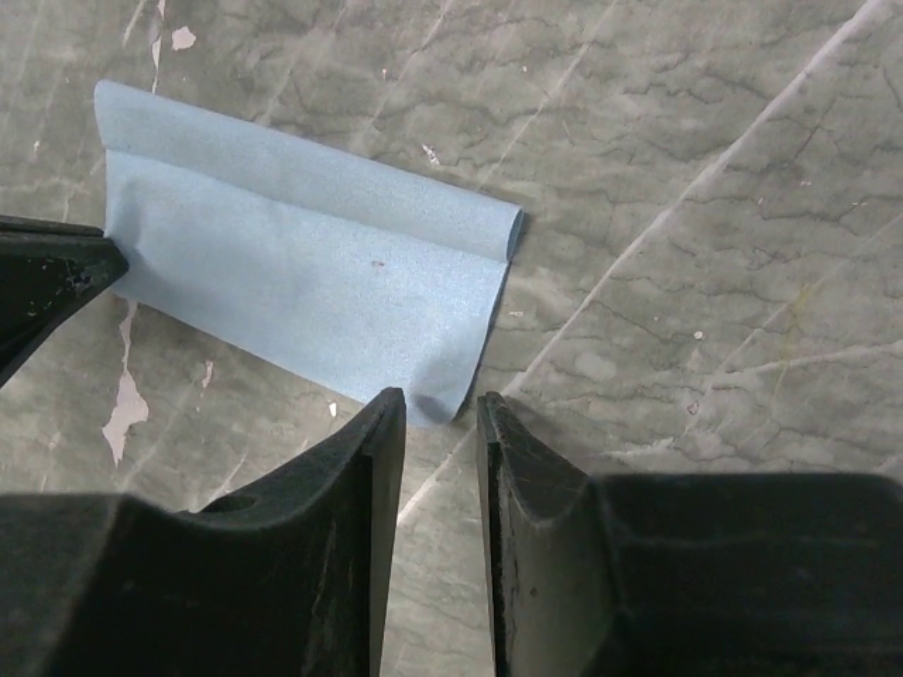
the pale blue cloth breadth (mm) = 68
the pale blue cloth distance from viewpoint (mm) = 157
